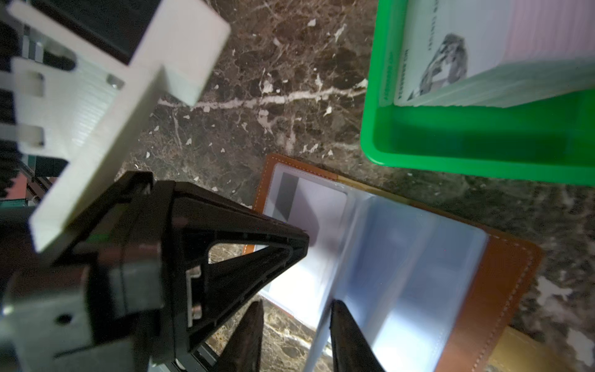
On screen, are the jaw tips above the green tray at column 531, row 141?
no
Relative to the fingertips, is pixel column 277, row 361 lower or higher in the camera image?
lower
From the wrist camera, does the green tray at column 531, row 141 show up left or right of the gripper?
right
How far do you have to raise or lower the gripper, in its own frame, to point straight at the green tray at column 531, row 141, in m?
up by 0.064
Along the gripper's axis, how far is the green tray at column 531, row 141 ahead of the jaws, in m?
0.036
